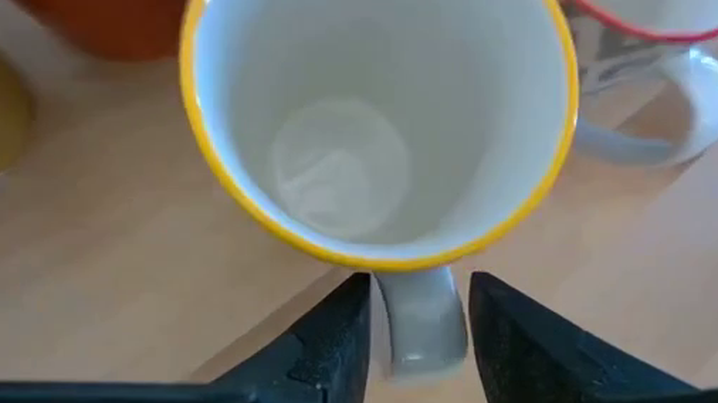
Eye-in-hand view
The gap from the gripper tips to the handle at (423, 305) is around 0.011 meters.
